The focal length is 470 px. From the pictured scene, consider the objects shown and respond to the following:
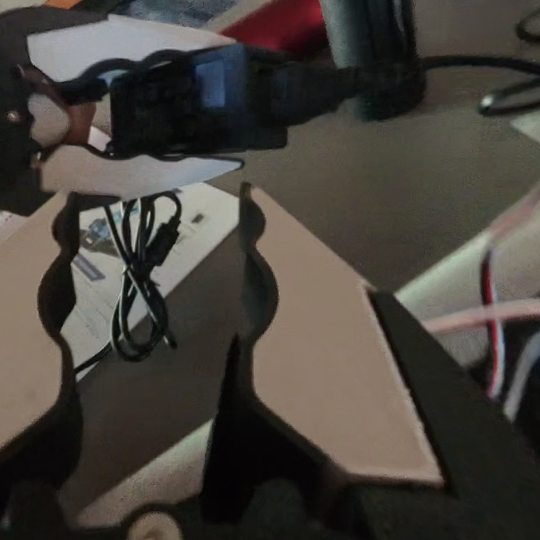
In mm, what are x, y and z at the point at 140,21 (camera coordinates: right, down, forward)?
(-62, -118, 208)

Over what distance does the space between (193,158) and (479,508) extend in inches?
7.43

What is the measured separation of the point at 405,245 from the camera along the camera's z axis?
291mm

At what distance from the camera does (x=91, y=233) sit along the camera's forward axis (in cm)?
38.2

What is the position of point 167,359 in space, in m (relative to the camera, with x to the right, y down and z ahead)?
(-0.065, 0.053, 0.286)

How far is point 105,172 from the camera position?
0.22 meters

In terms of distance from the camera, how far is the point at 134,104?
0.801 feet

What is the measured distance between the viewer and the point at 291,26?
16.00 inches

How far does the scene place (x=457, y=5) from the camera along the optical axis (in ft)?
1.38

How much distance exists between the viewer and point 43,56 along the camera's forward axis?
7.93 inches

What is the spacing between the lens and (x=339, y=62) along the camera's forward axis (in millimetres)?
341

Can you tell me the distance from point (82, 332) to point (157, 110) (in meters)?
0.17

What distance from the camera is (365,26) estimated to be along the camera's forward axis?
310 mm

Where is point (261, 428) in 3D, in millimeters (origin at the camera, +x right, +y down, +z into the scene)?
(-2, 23, 72)
